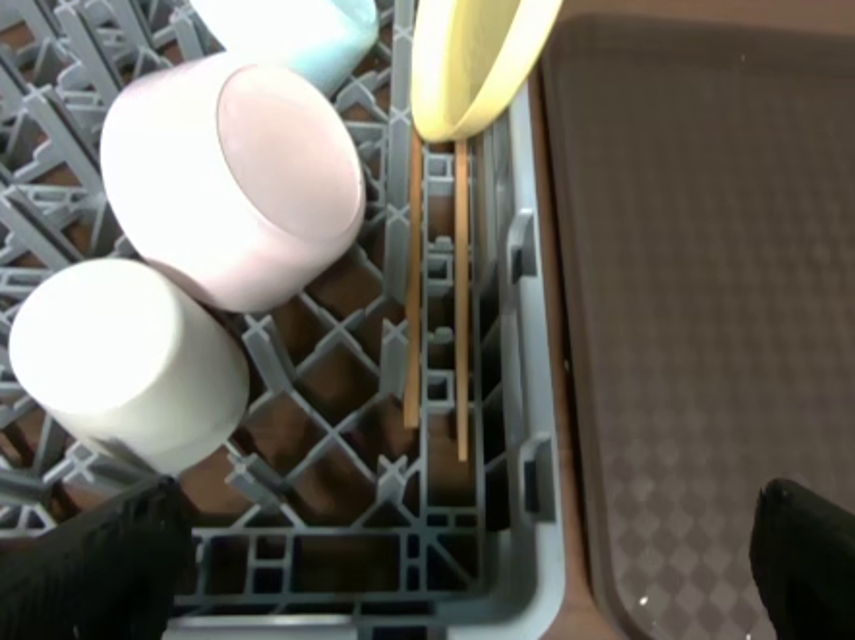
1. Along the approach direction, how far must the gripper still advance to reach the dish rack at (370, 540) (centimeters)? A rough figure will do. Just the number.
14
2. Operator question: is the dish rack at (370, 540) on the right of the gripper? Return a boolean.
false
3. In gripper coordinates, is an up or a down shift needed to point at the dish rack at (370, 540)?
down
